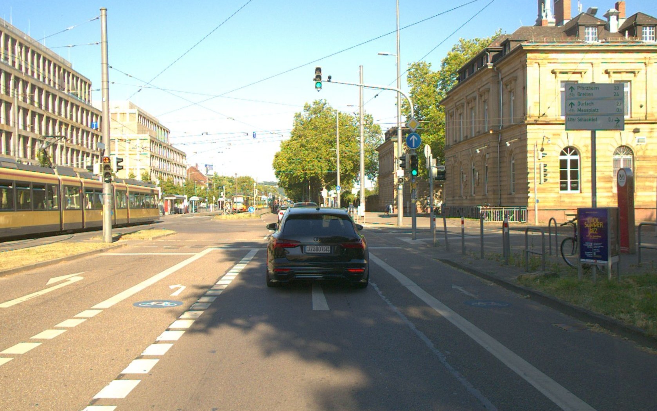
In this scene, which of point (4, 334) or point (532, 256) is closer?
point (4, 334)

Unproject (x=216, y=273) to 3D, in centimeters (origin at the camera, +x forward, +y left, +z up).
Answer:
(1371, 243, -141)

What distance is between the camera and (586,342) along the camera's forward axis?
715 centimetres

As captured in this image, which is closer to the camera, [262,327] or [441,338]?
[441,338]

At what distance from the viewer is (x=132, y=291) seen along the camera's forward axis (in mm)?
10868

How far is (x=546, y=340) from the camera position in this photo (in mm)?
7213

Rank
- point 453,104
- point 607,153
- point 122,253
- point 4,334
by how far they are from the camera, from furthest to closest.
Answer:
point 453,104, point 607,153, point 122,253, point 4,334

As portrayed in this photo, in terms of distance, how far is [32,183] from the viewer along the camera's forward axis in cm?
2880

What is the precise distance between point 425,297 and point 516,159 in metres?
32.8

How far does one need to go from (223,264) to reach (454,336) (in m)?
9.21

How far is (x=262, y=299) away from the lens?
10.1 metres

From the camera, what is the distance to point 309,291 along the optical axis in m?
11.0

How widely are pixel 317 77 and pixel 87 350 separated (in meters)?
19.1

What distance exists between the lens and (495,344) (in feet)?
23.1

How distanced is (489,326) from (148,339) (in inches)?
163

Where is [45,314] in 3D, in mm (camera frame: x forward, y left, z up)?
(8593, 3864, -1426)

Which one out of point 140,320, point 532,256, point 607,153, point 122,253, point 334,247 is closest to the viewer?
point 140,320

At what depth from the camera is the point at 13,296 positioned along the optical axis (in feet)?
33.4

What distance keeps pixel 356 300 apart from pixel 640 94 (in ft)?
117

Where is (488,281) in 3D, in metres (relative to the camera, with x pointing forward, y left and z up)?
(12.46, -3.14, -1.42)

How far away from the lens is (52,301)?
963 cm

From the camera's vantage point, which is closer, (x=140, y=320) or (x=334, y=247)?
(x=140, y=320)

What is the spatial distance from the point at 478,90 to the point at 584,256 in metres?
38.5
